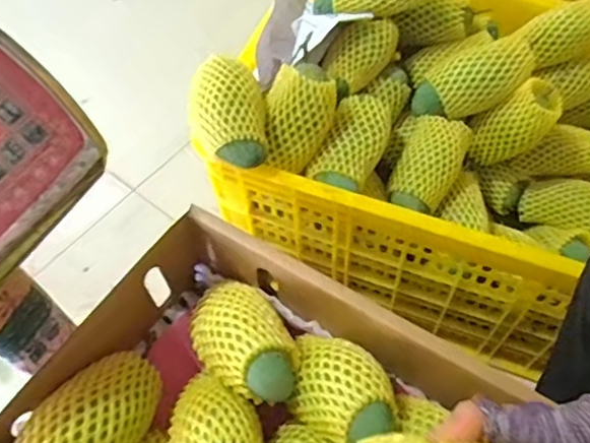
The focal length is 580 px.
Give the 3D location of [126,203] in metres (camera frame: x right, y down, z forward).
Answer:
(-0.271, -0.029, 0.949)

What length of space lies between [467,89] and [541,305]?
0.262 metres

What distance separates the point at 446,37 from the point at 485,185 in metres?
0.200

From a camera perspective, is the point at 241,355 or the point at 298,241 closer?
the point at 241,355

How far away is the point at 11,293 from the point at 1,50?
7.30 inches

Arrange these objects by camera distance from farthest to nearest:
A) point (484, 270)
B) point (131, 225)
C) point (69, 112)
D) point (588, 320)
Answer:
point (131, 225) → point (484, 270) → point (588, 320) → point (69, 112)

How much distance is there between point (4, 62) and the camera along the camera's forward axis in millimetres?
387

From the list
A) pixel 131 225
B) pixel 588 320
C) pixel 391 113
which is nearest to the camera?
pixel 588 320

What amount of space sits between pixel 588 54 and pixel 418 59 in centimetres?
21.6

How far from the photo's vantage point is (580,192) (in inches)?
27.67

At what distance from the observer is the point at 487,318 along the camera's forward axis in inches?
27.22

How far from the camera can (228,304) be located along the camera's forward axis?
0.469 m

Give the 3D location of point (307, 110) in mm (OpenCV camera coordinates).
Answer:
(13, -119, 618)

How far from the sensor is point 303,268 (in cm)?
46.6

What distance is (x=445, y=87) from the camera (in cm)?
68.1

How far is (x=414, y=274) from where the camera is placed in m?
0.675

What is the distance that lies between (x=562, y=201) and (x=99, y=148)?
22.11 inches

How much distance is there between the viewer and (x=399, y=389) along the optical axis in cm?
48.2

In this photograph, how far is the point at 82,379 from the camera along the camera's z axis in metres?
0.449

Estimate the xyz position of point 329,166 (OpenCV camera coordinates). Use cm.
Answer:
(3.8, -6.1, 63.5)

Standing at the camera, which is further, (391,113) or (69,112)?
(391,113)

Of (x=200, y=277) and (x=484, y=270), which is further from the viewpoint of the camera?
(x=484, y=270)
